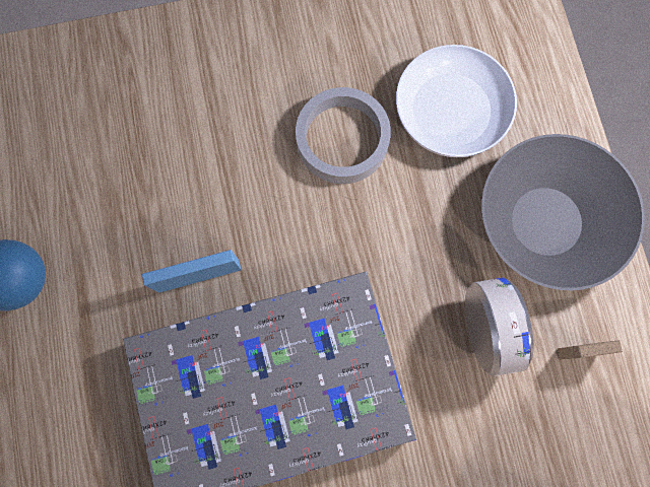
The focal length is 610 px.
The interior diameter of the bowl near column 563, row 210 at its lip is 15 cm.
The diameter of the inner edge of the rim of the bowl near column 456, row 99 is 12 cm.
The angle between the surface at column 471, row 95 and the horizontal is 0 degrees.
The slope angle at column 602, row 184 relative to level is 47 degrees.
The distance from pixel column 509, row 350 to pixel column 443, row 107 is 26 cm.
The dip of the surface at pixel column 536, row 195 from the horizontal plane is 1 degree.
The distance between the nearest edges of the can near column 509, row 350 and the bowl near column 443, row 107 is 13 cm.
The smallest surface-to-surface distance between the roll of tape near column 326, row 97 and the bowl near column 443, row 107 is 1 cm.
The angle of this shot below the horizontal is 78 degrees.
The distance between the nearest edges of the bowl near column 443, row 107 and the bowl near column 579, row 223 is 2 cm.
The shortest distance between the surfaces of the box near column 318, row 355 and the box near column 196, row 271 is 4 cm.
